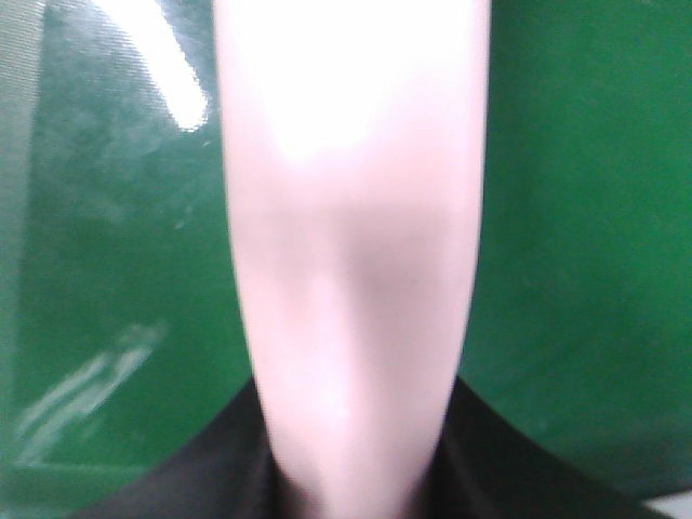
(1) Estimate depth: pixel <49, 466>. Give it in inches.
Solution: Maybe 9 inches.
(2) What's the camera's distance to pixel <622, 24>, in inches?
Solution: 7 inches from the camera.
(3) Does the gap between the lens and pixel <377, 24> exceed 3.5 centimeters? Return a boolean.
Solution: True
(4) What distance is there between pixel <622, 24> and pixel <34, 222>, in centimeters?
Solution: 22 centimeters
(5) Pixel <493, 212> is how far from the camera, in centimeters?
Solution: It's about 20 centimeters away.
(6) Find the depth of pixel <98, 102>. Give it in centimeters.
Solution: 19 centimeters from the camera.
